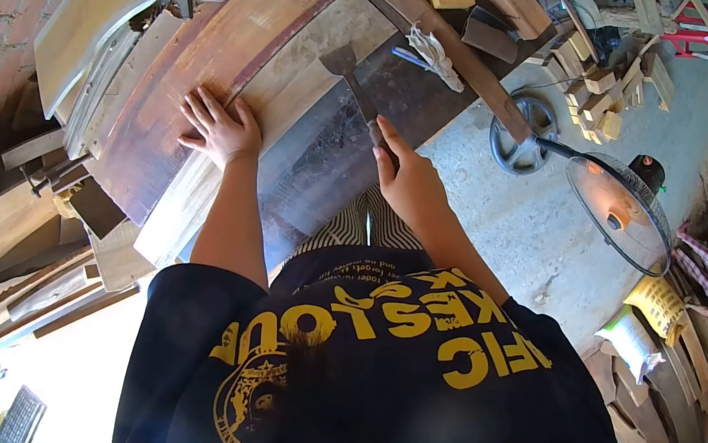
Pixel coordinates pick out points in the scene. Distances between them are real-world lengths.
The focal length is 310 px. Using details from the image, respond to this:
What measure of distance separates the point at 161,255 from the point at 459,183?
4.057ft

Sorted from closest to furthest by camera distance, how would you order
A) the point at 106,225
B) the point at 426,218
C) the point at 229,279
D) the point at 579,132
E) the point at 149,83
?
the point at 229,279
the point at 426,218
the point at 149,83
the point at 106,225
the point at 579,132

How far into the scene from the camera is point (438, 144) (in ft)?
4.191

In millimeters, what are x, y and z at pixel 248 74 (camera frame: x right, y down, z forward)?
(-168, -231, 426)

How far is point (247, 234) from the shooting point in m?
0.351

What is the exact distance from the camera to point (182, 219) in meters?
0.531

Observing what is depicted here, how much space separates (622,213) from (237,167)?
36.29 inches

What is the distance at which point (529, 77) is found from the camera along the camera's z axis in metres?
1.143

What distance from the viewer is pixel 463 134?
1.271 meters

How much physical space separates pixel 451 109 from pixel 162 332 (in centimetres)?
50.7

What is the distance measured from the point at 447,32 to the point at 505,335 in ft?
1.426

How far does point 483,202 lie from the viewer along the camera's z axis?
142.6cm

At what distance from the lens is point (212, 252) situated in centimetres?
28.9

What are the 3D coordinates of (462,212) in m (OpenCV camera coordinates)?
(0.530, -0.042, 1.433)

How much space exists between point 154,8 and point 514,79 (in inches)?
53.39

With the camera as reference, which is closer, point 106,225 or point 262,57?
point 262,57

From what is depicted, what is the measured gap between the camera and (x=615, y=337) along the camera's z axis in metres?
1.905

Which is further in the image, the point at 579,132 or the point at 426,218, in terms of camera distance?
the point at 579,132

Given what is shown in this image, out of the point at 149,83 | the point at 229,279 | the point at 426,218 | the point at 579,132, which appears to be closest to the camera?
the point at 229,279

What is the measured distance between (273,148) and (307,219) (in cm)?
14.4

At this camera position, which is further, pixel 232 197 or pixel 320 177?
pixel 320 177

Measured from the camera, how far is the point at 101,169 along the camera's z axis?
0.468 metres

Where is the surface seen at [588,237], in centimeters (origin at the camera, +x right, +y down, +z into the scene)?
(155.9, 11.9, 160.3)
